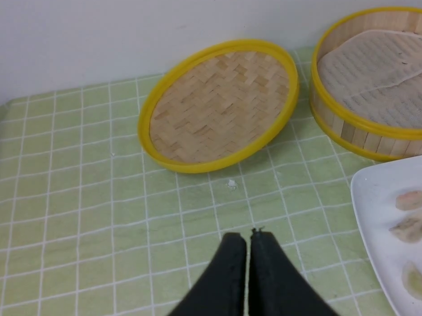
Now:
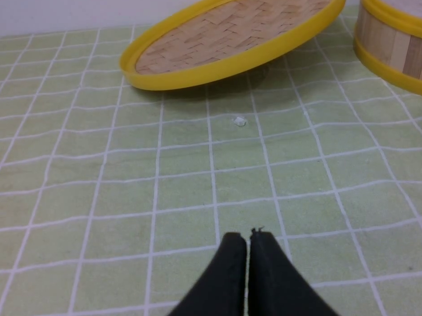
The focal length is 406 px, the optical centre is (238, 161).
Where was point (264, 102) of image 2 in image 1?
[246, 165]
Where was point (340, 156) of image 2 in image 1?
[298, 214]
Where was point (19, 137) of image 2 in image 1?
[83, 209]
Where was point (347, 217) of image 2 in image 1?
[302, 262]
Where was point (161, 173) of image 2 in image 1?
[186, 234]
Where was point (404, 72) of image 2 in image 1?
[341, 137]
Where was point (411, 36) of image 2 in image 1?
[344, 121]
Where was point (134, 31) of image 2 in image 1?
[137, 86]
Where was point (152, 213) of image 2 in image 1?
[186, 267]
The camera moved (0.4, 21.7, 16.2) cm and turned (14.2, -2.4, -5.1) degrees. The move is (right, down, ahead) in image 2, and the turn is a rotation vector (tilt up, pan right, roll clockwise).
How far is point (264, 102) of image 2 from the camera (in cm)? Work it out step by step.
In image 1: (246, 165)
Lens distortion: small
Corrected for the turn = (246, 165) rotated by (-14.2, 2.4, 5.1) degrees = (259, 269)
Parallax in y = 269 - 102 = 167 px
Pixels from centre = 269 - 161 = 108 px
Depth = (focal length * move down - pixels from centre * move ahead) / parallax = (406 * 21.7 - 108 * 16.2) / 167 = (8810.2 - 1749.6) / 167 = 7060.6 / 167 = 42.3 cm
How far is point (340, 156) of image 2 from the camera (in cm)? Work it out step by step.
In image 1: (298, 214)
Lens distortion: small
Corrected for the turn = (298, 214) rotated by (-14.2, 2.4, 5.1) degrees = (310, 329)
Parallax in y = 329 - 156 = 173 px
Pixels from centre = 329 - 161 = 168 px
Depth = (focal length * move down - pixels from centre * move ahead) / parallax = (406 * 21.7 - 168 * 16.2) / 173 = (8810.2 - 2721.6) / 173 = 6088.6 / 173 = 35.2 cm
